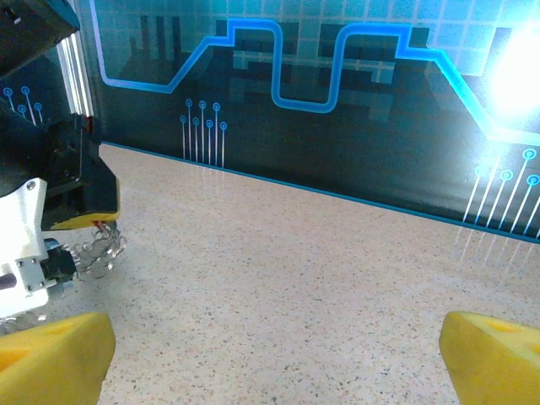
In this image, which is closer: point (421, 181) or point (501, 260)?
It's point (501, 260).

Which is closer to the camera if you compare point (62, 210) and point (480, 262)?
Point (62, 210) is in front.

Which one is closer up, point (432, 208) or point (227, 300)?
Point (227, 300) is in front.

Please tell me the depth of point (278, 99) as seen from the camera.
About 64.4 cm from the camera.

